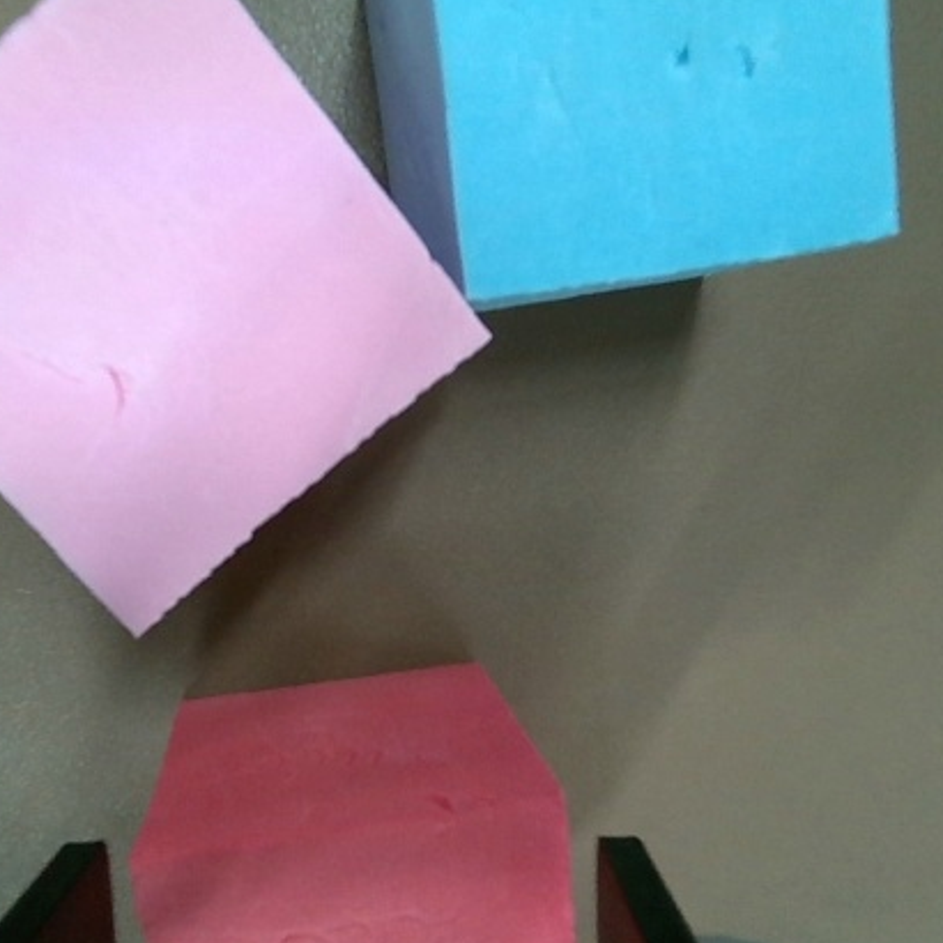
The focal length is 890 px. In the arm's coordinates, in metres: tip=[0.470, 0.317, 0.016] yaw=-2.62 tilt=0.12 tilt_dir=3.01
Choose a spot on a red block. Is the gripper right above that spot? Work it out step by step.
Red block: at (362, 875)
Spot straight below the gripper: (354, 858)
Offset right in the picture ~ 0.000 m
Offset up in the picture ~ 0.018 m
Picture right, in the arm's axes = (cos(yaw), sin(yaw)) = (cos(-2.62), sin(-2.62)) = (-0.867, -0.498)
Picture up, in the arm's axes = (-sin(yaw), cos(yaw)) = (0.498, -0.867)
Move = offset right * picture right + offset up * picture up = 0.000 * (-0.867, -0.498) + 0.018 * (0.498, -0.867) = (0.009, -0.016) m
Target = tip + move = (0.470, 0.317) + (0.009, -0.016) = (0.479, 0.301) m
Distance to move = sqrt(0.009**2 + (-0.016)**2) = 0.018 m
Lined up (within 0.02 m)? 0.018 < 0.02, so yes
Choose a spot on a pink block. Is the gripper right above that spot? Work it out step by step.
Pink block: at (132, 293)
Spot straight below the gripper: (354, 858)
Offset right in the picture ~ -0.026 m
Offset up in the picture ~ 0.098 m
Picture right, in the arm's axes = (cos(yaw), sin(yaw)) = (cos(-2.62), sin(-2.62)) = (-0.867, -0.498)
Picture up, in the arm's axes = (-sin(yaw), cos(yaw)) = (0.498, -0.867)
Move = offset right * picture right + offset up * picture up = -0.026 * (-0.867, -0.498) + 0.098 * (0.498, -0.867) = (0.071, -0.072) m
Target = tip + move = (0.470, 0.317) + (0.071, -0.072) = (0.541, 0.245) m
Distance to move = sqrt(0.071**2 + (-0.072)**2) = 0.101 m
Lined up (within 0.02 m)? 0.101 >= 0.02, so no
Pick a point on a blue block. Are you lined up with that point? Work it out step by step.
Blue block: at (638, 120)
Spot straight below the gripper: (354, 858)
Offset right in the picture ~ 0.036 m
Offset up in the picture ~ 0.119 m
Picture right, in the arm's axes = (cos(yaw), sin(yaw)) = (cos(-2.62), sin(-2.62)) = (-0.867, -0.498)
Picture up, in the arm's axes = (-sin(yaw), cos(yaw)) = (0.498, -0.867)
Move = offset right * picture right + offset up * picture up = 0.036 * (-0.867, -0.498) + 0.119 * (0.498, -0.867) = (0.028, -0.121) m
Target = tip + move = (0.470, 0.317) + (0.028, -0.121) = (0.498, 0.196) m
Distance to move = sqrt(0.028**2 + (-0.121)**2) = 0.124 m
Lined up (within 0.02 m)? 0.124 >= 0.02, so no
